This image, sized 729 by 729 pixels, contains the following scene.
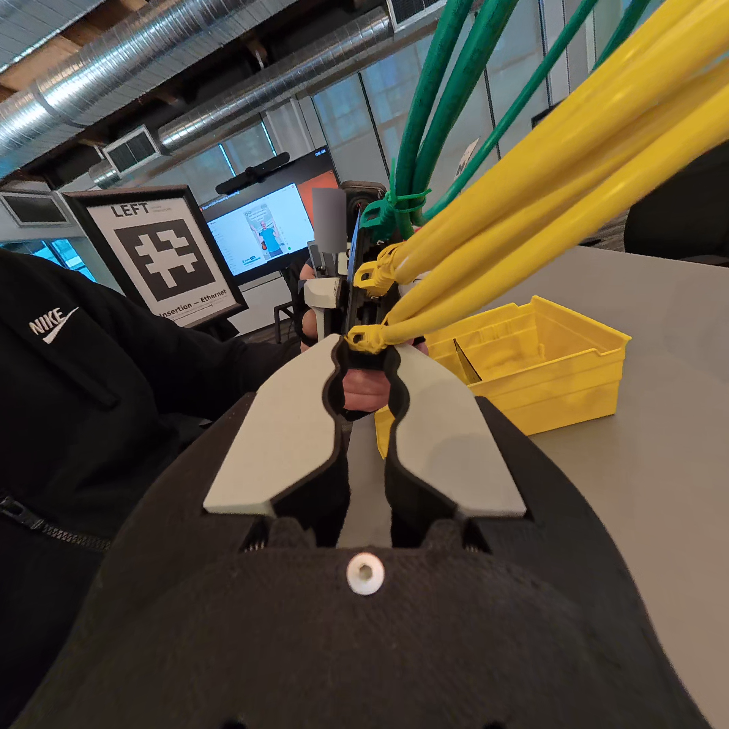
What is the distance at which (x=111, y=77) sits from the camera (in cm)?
251.6

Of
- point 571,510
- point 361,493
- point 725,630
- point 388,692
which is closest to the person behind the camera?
point 388,692

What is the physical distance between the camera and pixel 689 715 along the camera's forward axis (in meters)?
0.040

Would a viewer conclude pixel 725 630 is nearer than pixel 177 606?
No

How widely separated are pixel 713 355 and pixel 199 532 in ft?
1.908

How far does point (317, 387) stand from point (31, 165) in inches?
254.32

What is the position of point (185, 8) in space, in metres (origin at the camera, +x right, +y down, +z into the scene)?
(-1.315, -2.618, 2.247)

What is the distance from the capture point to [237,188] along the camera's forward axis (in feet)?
10.948

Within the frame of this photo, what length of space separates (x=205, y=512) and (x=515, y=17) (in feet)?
19.205

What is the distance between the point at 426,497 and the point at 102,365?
363 millimetres

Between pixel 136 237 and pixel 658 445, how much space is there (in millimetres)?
906

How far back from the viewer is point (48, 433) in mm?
251

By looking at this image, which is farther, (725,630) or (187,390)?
(187,390)

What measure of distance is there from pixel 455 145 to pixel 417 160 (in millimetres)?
5238

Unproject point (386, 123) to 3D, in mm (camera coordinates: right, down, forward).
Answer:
(300, -3308, 4199)

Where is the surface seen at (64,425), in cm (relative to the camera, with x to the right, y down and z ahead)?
(-25.6, 5.2, 26.1)

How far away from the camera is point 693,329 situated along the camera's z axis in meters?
0.448

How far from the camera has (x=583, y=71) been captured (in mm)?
3602

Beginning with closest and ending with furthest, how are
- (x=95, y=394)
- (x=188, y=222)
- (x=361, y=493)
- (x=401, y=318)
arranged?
(x=401, y=318) → (x=95, y=394) → (x=361, y=493) → (x=188, y=222)

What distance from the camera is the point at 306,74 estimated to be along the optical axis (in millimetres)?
3536

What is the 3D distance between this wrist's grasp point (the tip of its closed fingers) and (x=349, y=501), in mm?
308

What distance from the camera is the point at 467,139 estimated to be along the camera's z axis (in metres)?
4.204

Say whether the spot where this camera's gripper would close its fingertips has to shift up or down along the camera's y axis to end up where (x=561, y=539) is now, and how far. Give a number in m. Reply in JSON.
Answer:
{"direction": "down", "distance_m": 0.044}

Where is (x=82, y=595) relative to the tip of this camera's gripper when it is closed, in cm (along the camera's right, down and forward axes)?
(-19.9, 17.3, 7.2)

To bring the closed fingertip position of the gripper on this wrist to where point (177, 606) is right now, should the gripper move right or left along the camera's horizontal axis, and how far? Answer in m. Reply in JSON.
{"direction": "left", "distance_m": 0.028}

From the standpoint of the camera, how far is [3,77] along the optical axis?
2.688 metres
